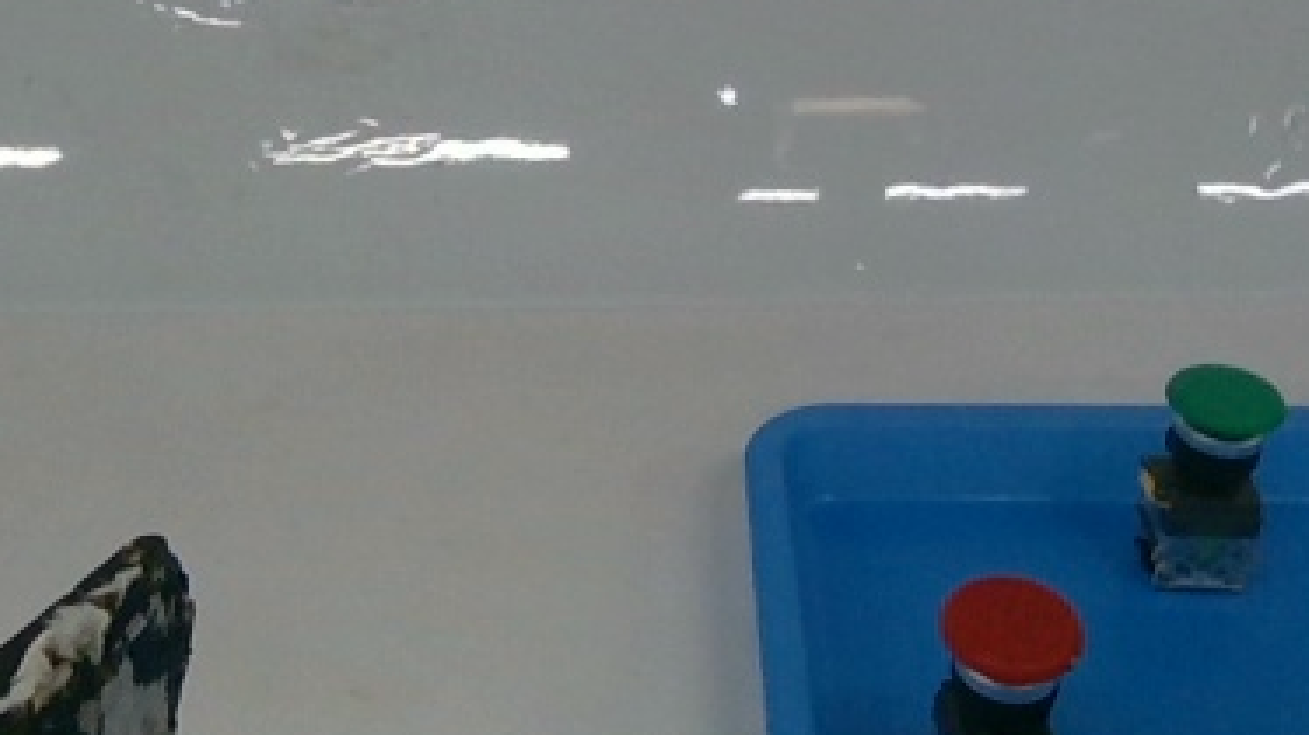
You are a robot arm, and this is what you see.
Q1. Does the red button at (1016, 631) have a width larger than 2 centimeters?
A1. yes

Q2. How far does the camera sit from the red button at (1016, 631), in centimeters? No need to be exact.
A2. 37

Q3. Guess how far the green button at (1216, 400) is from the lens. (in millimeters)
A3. 464

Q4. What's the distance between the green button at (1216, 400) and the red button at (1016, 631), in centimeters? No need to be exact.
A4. 14

